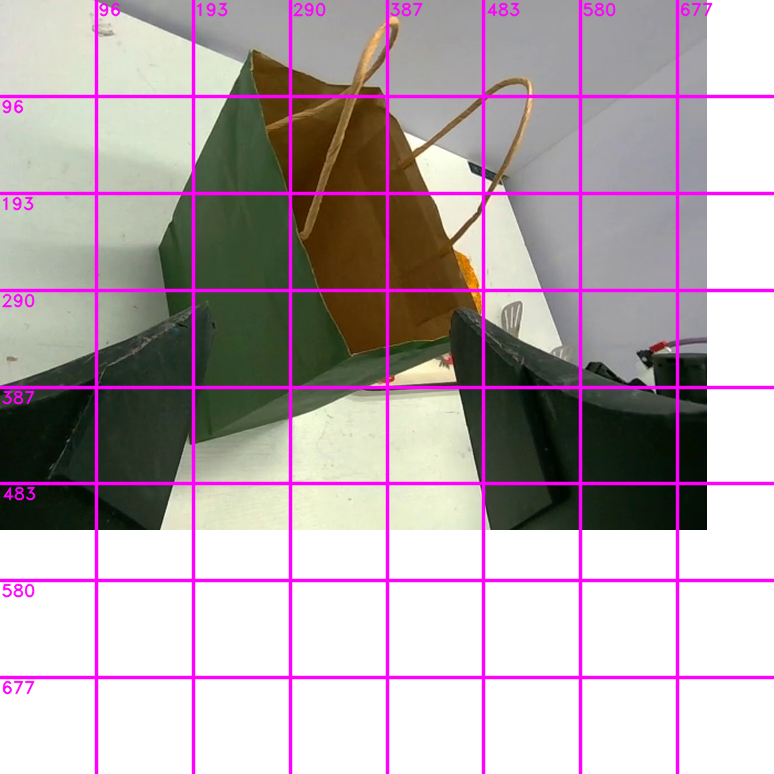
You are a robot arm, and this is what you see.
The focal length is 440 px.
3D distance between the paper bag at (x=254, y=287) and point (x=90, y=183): 298 mm.
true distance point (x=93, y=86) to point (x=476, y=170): 742 mm.
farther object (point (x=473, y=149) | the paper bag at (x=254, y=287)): Point (x=473, y=149).
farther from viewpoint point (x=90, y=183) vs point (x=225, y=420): Point (x=90, y=183).
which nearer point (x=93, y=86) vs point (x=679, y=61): Point (x=93, y=86).
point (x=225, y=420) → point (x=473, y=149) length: 803 mm.
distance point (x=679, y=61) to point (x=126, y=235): 960 mm.
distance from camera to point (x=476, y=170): 959 mm.
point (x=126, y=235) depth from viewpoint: 452 mm.
